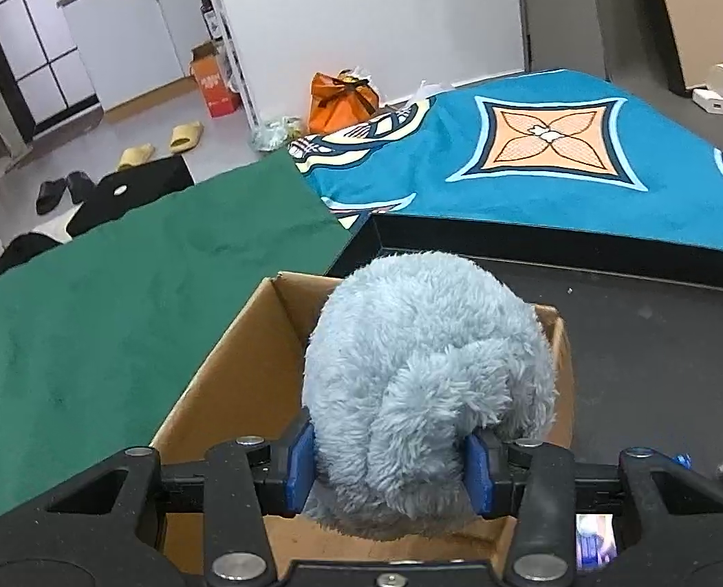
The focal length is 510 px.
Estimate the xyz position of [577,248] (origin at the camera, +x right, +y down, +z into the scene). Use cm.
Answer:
(15.2, -3.2, 33.9)

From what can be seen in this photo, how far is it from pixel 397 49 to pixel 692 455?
148.9cm

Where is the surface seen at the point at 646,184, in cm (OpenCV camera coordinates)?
(25.7, -10.0, 40.7)

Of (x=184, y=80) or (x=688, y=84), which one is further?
(x=184, y=80)

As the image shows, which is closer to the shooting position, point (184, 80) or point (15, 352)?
point (15, 352)

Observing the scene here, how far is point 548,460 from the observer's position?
8.7 cm

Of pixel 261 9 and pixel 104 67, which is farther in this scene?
pixel 104 67

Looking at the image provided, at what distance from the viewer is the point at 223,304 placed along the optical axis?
0.43m

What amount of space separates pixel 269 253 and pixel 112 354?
0.562 ft

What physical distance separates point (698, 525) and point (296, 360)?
0.803 feet

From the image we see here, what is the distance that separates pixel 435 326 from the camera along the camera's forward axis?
0.11m

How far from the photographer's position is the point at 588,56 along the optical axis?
124.4 cm

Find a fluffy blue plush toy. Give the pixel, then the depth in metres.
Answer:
(425, 384), 0.106 metres

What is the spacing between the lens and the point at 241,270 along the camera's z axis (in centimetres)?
45.7

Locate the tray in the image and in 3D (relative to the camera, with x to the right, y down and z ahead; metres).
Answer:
[721, 337], at (0.233, 0.029, 0.273)

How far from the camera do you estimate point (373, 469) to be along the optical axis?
10.9 cm

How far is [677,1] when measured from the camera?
1.798ft

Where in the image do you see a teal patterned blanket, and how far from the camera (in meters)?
[583, 164], 0.451 meters

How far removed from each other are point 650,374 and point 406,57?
1.44 m

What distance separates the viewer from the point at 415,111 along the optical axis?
604 millimetres

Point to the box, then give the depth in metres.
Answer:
(233, 379), 0.241 metres
